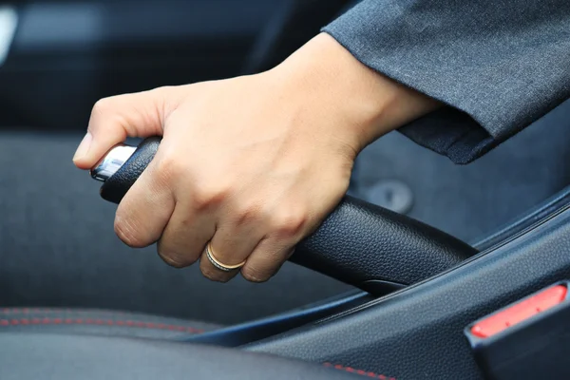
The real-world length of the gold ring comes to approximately 1.9 cm.
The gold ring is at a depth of 63.1 cm.
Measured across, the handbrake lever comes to 4.0 cm.
